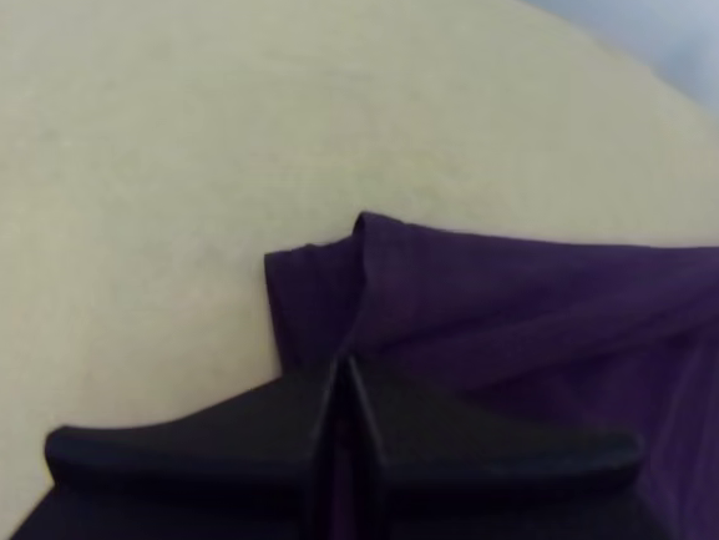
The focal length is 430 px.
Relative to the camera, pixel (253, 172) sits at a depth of 16 centimetres.
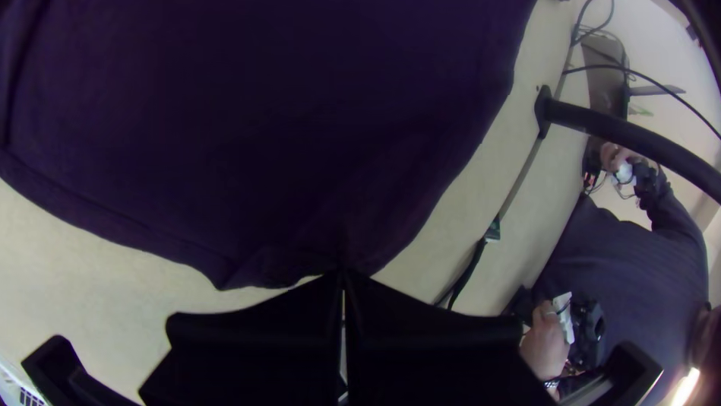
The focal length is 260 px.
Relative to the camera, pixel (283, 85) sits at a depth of 11 centimetres.
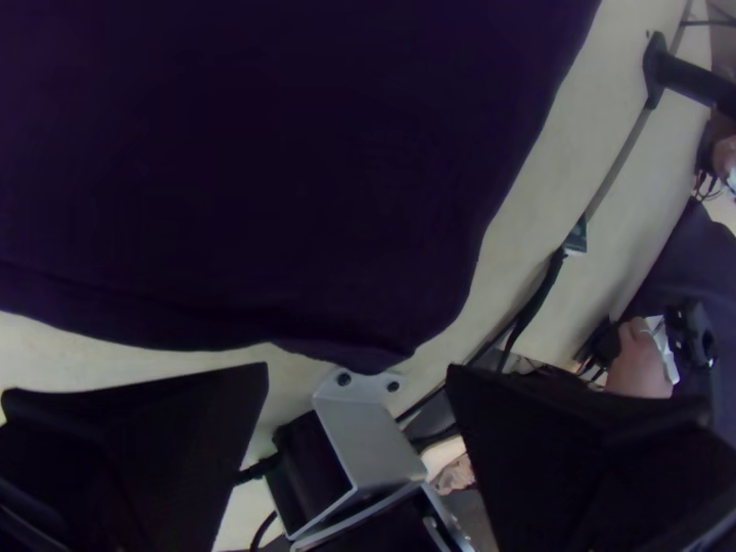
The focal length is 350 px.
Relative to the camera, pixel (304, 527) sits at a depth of 14 centimetres.
